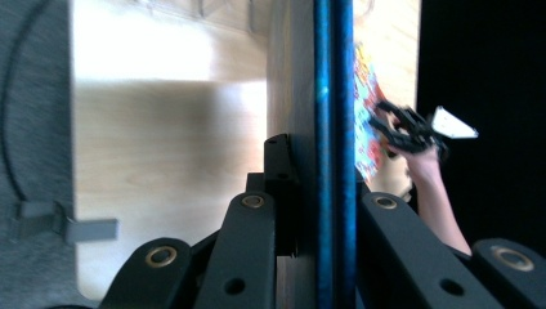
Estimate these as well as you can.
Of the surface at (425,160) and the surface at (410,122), the surface at (410,122) is lower.
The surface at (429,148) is 123 millimetres above the work surface.
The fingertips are 254 millimetres off the work surface.
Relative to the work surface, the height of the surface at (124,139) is 0 millimetres.
